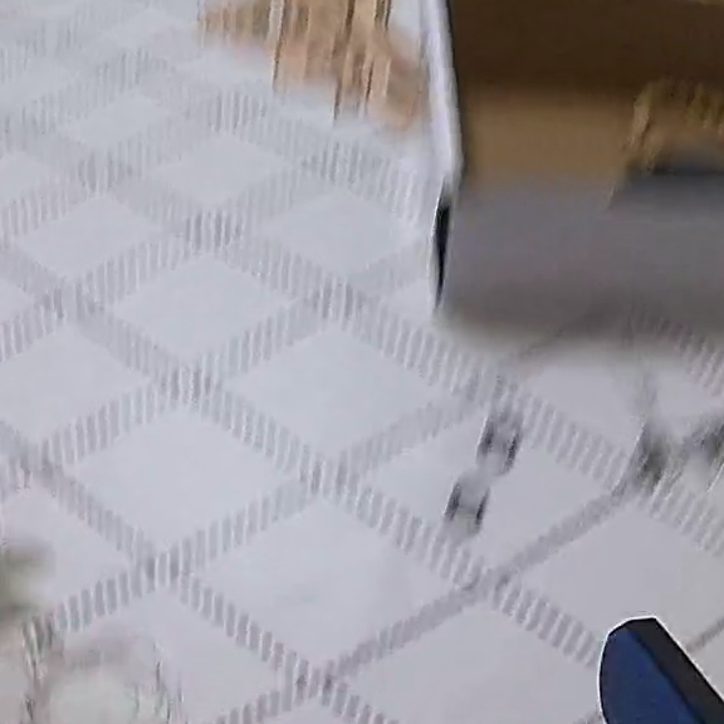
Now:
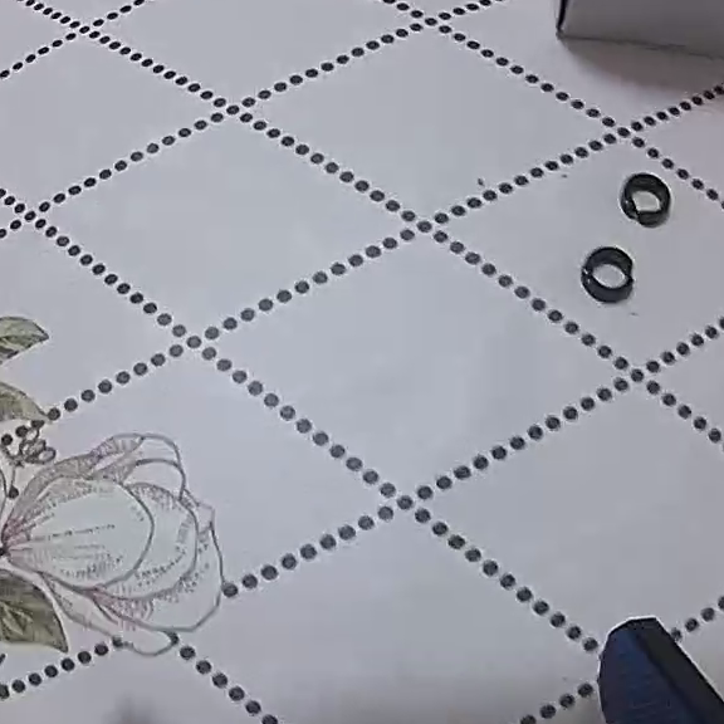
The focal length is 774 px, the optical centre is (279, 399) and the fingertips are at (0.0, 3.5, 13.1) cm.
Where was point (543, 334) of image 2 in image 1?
[420, 545]
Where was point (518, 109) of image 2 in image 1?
[405, 360]
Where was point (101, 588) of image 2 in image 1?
out of view
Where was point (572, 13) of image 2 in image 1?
[447, 286]
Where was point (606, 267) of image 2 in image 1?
[469, 489]
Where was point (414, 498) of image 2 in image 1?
[324, 670]
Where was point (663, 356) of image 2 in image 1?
[513, 555]
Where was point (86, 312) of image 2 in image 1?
[80, 536]
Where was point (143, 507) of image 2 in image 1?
[131, 688]
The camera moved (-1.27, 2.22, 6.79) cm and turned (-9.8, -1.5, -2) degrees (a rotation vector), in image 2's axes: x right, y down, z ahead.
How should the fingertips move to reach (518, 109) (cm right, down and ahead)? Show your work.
Same point in image 1: (405, 360)
Lens distortion: too large to triangulate
Depth by eye ≈ 19.1 cm
Right of the camera ≈ 6.4 cm
Down from the camera ≈ -7.8 cm
From the fingertips = (right, down, depth) - fingertips = (6.4, -7.8, 19.1) - (0.0, 3.5, 13.1) = (6.4, -11.3, 6.0) cm
Would the fingertips close on that exact spot? no
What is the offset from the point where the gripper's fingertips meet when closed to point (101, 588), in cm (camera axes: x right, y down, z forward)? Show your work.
Same point in image 1: out of view, so can't triangulate
Depth by eye ≈ 17.5 cm
Right of the camera ≈ -4.2 cm
Down from the camera ≈ 4.5 cm
From the fingertips = (right, down, depth) - fingertips = (-4.2, 4.5, 17.5) - (0.0, 3.5, 13.1) = (-4.2, 1.0, 4.4) cm
Would the fingertips close on that exact spot? no
